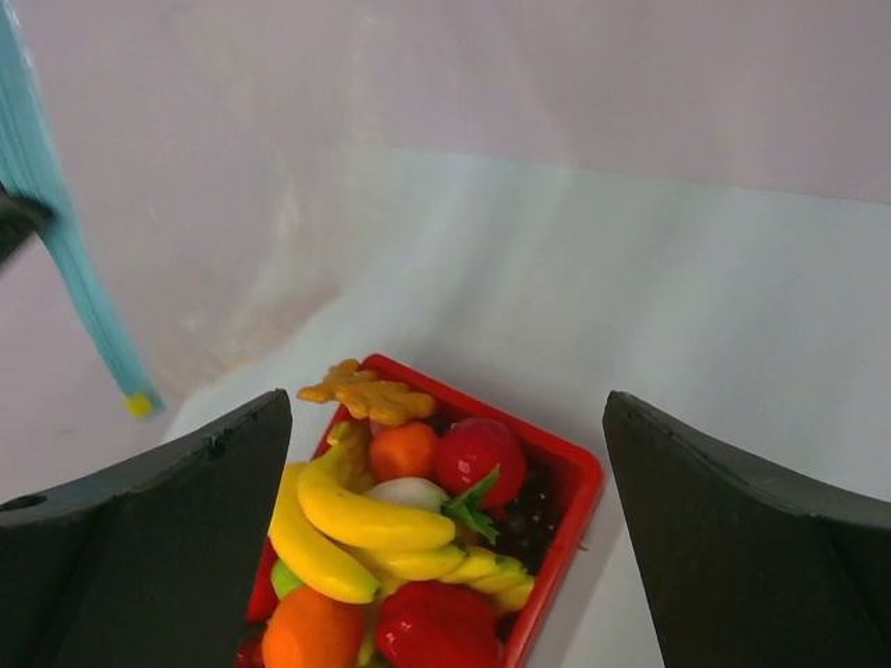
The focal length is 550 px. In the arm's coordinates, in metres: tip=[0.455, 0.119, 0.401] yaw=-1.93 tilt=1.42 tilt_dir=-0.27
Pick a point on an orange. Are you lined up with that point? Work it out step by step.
Orange: at (313, 632)
Going straight down, the gripper lands at: (682, 552)
Offset right in the picture ≈ -0.236 m
Offset up in the picture ≈ -0.057 m
Picture right, in the arm's axes = (cos(yaw), sin(yaw)) = (cos(-1.93), sin(-1.93)) = (-0.352, -0.936)
Picture up, in the arm's axes = (-sin(yaw), cos(yaw)) = (0.936, -0.352)
Move = offset right · picture right + offset up · picture up = -0.236 · (-0.352, -0.936) + (-0.057) · (0.936, -0.352) = (0.030, 0.241) m
Goal = tip + move = (0.455, 0.119) + (0.030, 0.241) = (0.485, 0.360) m
Length of the move = √(0.030² + 0.241²) = 0.243 m
Lined up (within 0.02 m)? 0.243 ≥ 0.02, so no
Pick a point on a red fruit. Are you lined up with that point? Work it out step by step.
Red fruit: at (478, 446)
Going straight down, the gripper lands at: (682, 552)
Offset right in the picture ≈ -0.124 m
Offset up in the picture ≈ 0.078 m
Picture right, in the arm's axes = (cos(yaw), sin(yaw)) = (cos(-1.93), sin(-1.93)) = (-0.352, -0.936)
Picture up, in the arm's axes = (-sin(yaw), cos(yaw)) = (0.936, -0.352)
Move = offset right · picture right + offset up · picture up = -0.124 · (-0.352, -0.936) + 0.078 · (0.936, -0.352) = (0.117, 0.089) m
Goal = tip + move = (0.455, 0.119) + (0.117, 0.089) = (0.572, 0.208) m
Length of the move = √(0.117² + 0.089²) = 0.147 m
Lined up (within 0.02 m)? 0.147 ≥ 0.02, so no
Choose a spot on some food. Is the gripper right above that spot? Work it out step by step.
Food: at (435, 625)
Going straight down, the gripper lands at: (682, 552)
Offset right in the picture ≈ -0.161 m
Offset up in the picture ≈ -0.052 m
Picture right, in the arm's axes = (cos(yaw), sin(yaw)) = (cos(-1.93), sin(-1.93)) = (-0.352, -0.936)
Picture up, in the arm's axes = (-sin(yaw), cos(yaw)) = (0.936, -0.352)
Move = offset right · picture right + offset up · picture up = -0.161 · (-0.352, -0.936) + (-0.052) · (0.936, -0.352) = (0.008, 0.169) m
Goal = tip + move = (0.455, 0.119) + (0.008, 0.169) = (0.463, 0.288) m
Length of the move = √(0.008² + 0.169²) = 0.169 m
Lined up (within 0.02 m)? 0.169 ≥ 0.02, so no
